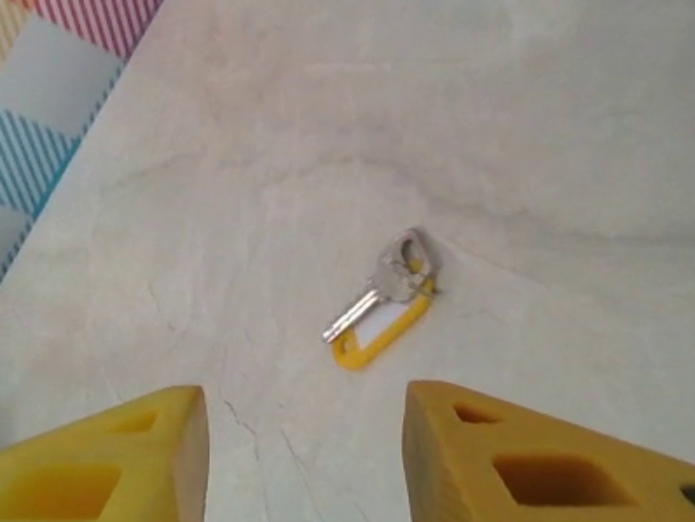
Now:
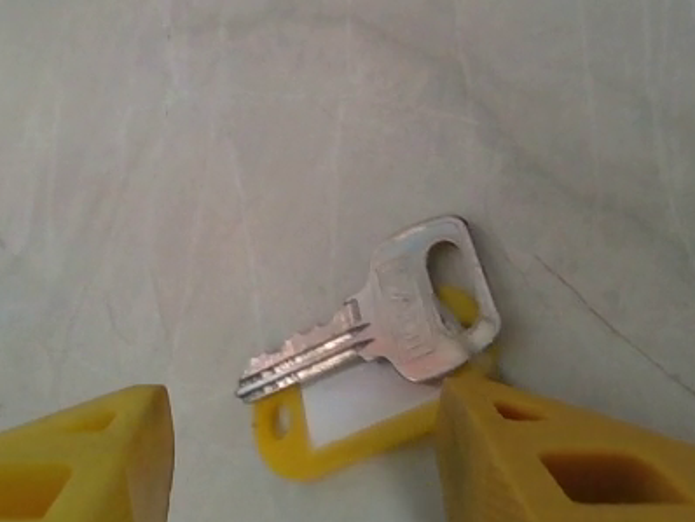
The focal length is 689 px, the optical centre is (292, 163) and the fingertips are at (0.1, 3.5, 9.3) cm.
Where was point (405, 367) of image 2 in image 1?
[397, 297]
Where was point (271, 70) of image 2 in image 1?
[322, 190]
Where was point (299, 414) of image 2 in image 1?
[353, 338]
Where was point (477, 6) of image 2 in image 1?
[411, 138]
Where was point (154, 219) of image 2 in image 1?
[268, 281]
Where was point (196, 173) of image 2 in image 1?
[289, 251]
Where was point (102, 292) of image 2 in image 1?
[242, 329]
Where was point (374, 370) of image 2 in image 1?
[384, 304]
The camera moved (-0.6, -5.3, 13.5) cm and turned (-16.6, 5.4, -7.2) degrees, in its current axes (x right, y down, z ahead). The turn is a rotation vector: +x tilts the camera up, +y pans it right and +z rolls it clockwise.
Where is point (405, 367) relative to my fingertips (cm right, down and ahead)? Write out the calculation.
Match in image 1: (397, 297)
Lens distortion: small
Without the rotation = (397, 297) rotated by (16.6, -5.4, 7.2) degrees = (325, 103)
Disparity in y = 103 - 367 = -264 px
Pixels from centre = 103 - 163 = -60 px
Depth = (focal length · move down - pixels from centre · move ahead) / disparity = (689 · (-5.3) - (-60) · 13.5) / (-264) = (-3651.7 - (-810)) / (-264) = -2841.7 / (-264) = 10.8 cm
Right of the camera = (x - centre x) · depth / focal length = (405 - 292) · 10.8 / 689 = 1.8 cm
Down from the camera = (y - centre y) · depth / focal length = (367 - 163) · 10.8 / 689 = 3.2 cm
Offset = (right, down, depth) - fingertips = (1.8, 3.2, 10.8) - (0.1, 3.5, 9.3) = (1.7, -0.3, 1.5) cm
Between the fingers? maybe
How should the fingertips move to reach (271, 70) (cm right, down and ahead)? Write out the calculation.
Match in image 1: (322, 190)
Lens distortion: small
Without the rotation = (322, 190) rotated by (16.6, -5.4, 7.2) degrees = (266, -13)
Disparity in y = -13 - 70 = -83 px
Pixels from centre = -13 - 163 = -176 px
Depth = (focal length · move down - pixels from centre · move ahead) / disparity = (689 · (-5.3) - (-176) · 13.5) / (-83) = (-3651.7 - (-2376)) / (-83) = -1275.7 / (-83) = 15.4 cm
Right of the camera = (x - centre x) · depth / focal length = (271 - 292) · 15.4 / 689 = -0.5 cm
Down from the camera = (y - centre y) · depth / focal length = (70 - 163) · 15.4 / 689 = -2.1 cm
Offset = (right, down, depth) - fingertips = (-0.5, -2.1, 15.4) - (0.1, 3.5, 9.3) = (-0.6, -5.6, 6.1) cm
Between the fingers? no
